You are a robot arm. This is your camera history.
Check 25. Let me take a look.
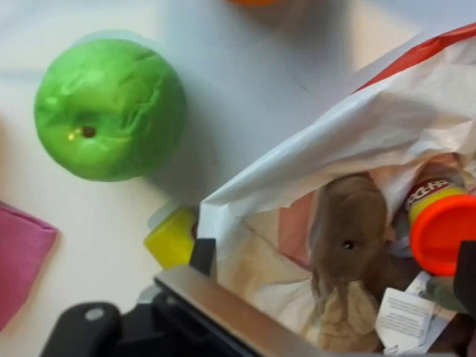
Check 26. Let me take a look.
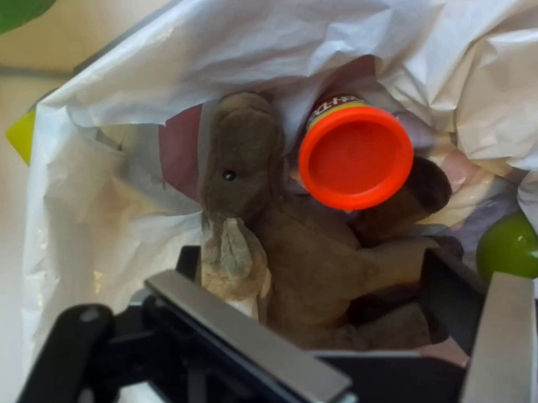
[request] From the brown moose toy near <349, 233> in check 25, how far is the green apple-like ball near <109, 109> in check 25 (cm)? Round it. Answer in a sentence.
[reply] That's roughly 15 cm.
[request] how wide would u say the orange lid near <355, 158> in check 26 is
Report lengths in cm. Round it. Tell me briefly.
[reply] Probably around 5 cm.
